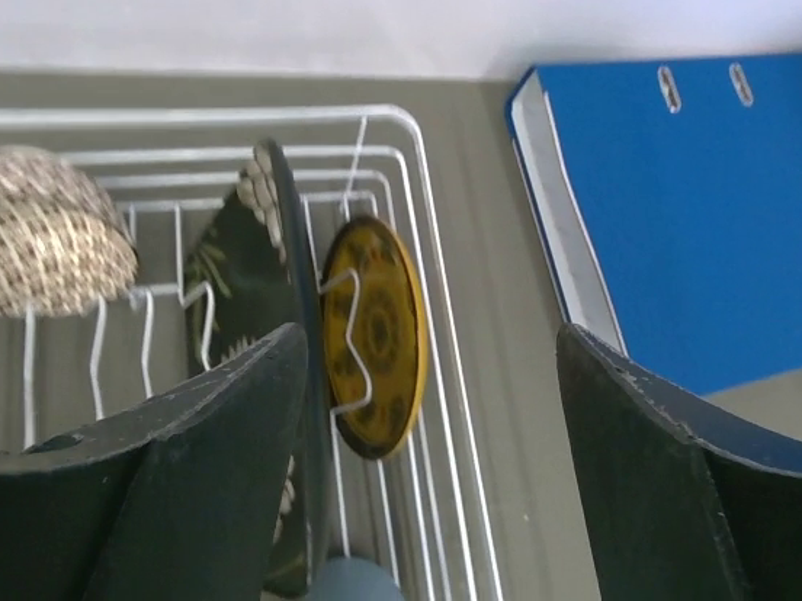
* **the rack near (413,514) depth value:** 0.400 m.
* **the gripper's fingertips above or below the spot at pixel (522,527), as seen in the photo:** Above.
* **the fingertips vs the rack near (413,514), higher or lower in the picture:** Higher.
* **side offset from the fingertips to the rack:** 0.018 m left.
